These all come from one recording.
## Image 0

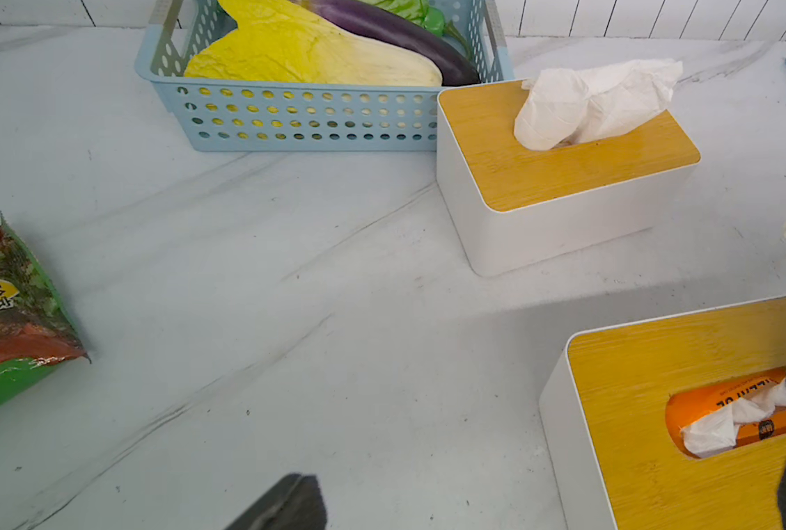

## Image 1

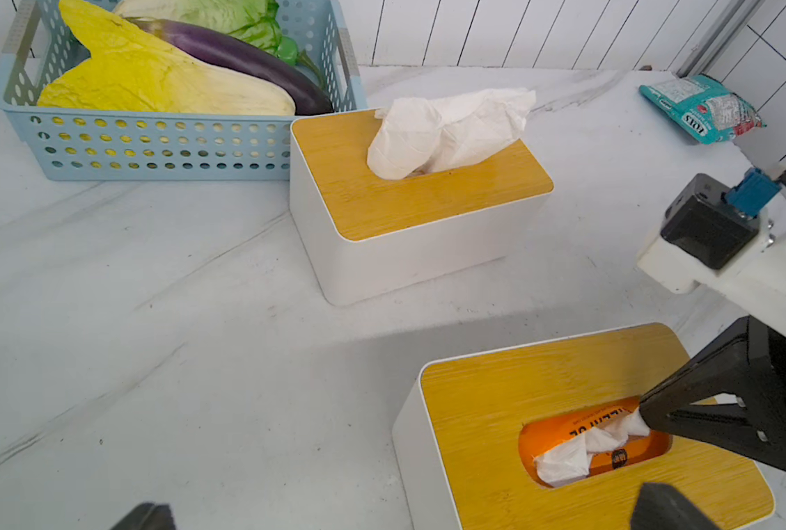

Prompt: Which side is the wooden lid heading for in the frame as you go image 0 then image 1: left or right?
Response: left

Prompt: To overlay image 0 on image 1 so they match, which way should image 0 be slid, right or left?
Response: left

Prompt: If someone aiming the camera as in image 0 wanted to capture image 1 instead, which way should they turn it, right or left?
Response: right

